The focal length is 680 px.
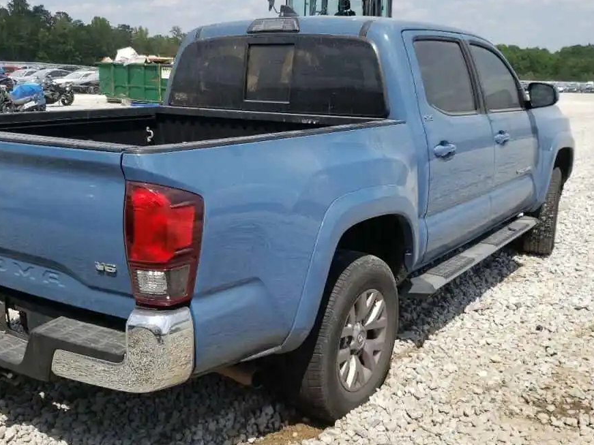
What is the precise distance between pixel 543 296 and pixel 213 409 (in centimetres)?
315

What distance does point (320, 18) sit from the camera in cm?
430

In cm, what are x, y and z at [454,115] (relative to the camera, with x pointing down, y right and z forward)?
(-68, 99, 439)

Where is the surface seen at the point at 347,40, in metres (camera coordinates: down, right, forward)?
(-1.08, 0.30, 4.09)

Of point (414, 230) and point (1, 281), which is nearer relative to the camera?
point (1, 281)

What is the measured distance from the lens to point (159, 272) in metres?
2.44

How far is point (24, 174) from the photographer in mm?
2675

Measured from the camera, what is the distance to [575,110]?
32468 millimetres

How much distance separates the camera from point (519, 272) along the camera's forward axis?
6.25 m

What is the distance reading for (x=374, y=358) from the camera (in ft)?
12.1

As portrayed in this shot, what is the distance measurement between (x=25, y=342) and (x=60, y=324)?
1.12 feet

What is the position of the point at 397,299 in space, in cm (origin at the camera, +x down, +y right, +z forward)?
(42, 55, 378)

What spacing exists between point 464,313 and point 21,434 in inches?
127

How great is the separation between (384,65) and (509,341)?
6.79 feet

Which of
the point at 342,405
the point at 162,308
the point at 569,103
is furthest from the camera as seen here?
the point at 569,103

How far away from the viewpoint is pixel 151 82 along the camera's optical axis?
2815 cm

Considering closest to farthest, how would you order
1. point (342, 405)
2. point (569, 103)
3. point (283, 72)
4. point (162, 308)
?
point (162, 308) → point (342, 405) → point (283, 72) → point (569, 103)

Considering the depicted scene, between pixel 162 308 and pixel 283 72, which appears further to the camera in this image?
pixel 283 72

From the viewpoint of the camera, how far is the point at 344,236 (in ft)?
11.9

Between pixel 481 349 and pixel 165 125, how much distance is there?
2641 millimetres

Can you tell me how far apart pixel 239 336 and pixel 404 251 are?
58.6 inches

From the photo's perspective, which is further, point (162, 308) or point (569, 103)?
point (569, 103)

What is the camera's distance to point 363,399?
12.0ft
